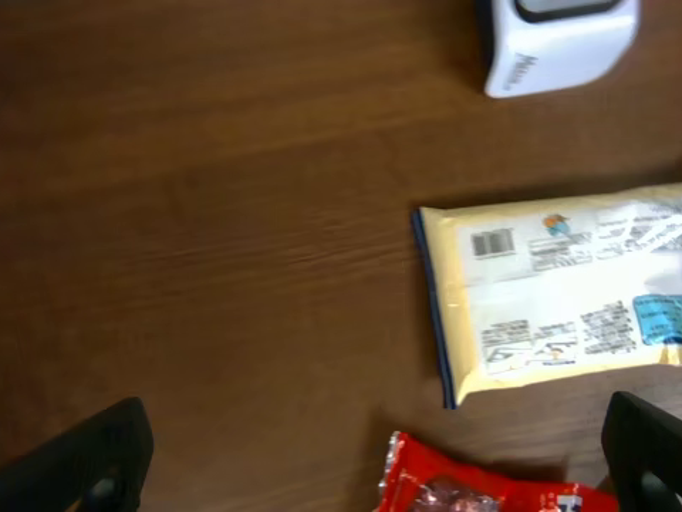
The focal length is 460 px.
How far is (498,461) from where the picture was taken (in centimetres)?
32.4

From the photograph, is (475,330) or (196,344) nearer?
(475,330)

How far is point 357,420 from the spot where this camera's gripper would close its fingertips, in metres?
0.25

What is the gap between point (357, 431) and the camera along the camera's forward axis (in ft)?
1.08

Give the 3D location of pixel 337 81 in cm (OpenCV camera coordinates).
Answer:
(-0.2, -12.7, 33.7)

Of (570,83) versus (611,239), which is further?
(570,83)

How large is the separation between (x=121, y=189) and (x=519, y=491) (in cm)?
35.0

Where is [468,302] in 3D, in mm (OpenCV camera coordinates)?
(85, 31, 301)

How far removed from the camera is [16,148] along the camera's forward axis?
35.1cm

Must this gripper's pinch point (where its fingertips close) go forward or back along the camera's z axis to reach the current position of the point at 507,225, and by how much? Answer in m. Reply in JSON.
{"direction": "forward", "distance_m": 0.205}

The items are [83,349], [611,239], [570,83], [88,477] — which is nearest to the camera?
[88,477]

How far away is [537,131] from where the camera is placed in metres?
0.33

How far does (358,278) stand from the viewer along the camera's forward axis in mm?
333

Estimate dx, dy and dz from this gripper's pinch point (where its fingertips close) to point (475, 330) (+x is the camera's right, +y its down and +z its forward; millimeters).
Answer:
(81, 15, 203)

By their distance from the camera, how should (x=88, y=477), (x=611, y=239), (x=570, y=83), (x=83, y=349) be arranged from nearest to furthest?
(x=88, y=477)
(x=611, y=239)
(x=570, y=83)
(x=83, y=349)

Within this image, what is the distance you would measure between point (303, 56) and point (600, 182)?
0.24m

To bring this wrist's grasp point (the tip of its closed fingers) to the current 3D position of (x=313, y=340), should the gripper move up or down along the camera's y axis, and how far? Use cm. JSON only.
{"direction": "down", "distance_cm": 2.7}

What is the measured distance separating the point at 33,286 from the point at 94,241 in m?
0.05

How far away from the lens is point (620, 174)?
32.3 cm

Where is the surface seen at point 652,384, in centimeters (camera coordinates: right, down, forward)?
(22.9, 9.4, 31.7)

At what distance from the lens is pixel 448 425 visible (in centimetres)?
32.7

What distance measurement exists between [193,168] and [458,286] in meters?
0.20

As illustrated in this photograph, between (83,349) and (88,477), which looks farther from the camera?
(83,349)

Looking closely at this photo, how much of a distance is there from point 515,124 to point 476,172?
0.05 metres

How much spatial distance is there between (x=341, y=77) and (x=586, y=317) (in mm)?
240

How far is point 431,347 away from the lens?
1.078ft

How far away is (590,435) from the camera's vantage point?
0.32m
